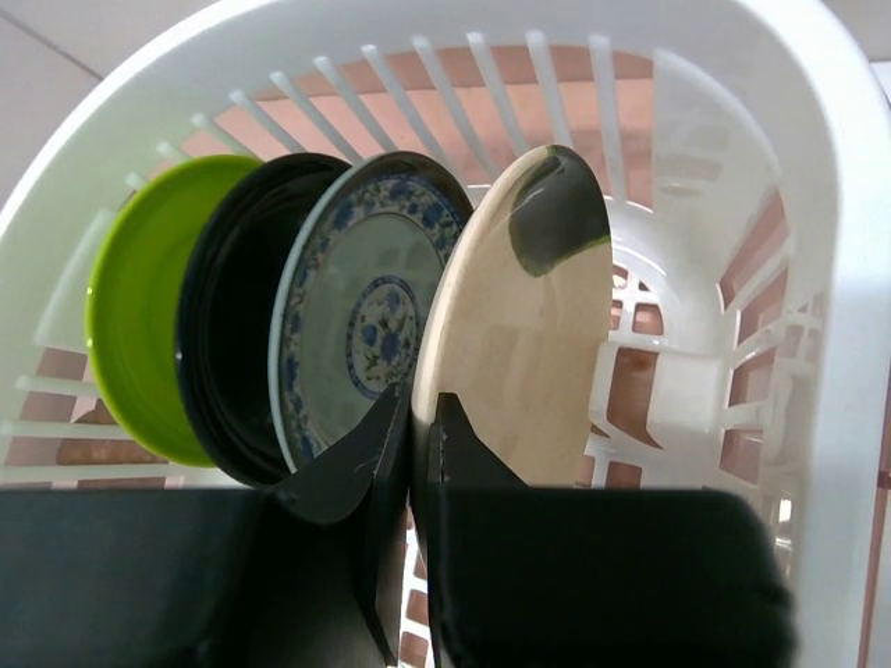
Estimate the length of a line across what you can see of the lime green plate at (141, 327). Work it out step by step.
Real span ≈ 12.0 cm
Edges: (141, 444), (183, 162)
Apparent span = √((183 - 141)² + (444 - 162)²) = 285 px
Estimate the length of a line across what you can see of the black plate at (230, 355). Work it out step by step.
Real span ≈ 12.0 cm
Edges: (218, 467), (277, 158)
Apparent span = √((277 - 218)² + (467 - 158)²) = 315 px
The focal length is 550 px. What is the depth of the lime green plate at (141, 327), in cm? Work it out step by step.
Distance from the camera = focal length × real span / apparent span = 550 × 12.0 / 285 = 23.2 cm
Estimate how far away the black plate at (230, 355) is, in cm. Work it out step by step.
Distance from the camera = focal length × real span / apparent span = 550 × 12.0 / 315 = 21.0 cm
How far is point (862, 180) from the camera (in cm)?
11.0
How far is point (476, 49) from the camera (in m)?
0.195
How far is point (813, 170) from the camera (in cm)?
12.3
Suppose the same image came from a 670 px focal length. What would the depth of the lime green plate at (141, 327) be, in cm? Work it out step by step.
Distance from the camera = focal length × real span / apparent span = 670 × 12.0 / 285 = 28.2 cm
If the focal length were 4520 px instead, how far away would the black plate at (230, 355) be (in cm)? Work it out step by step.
Distance from the camera = focal length × real span / apparent span = 4520 × 12.0 / 315 = 172.2 cm
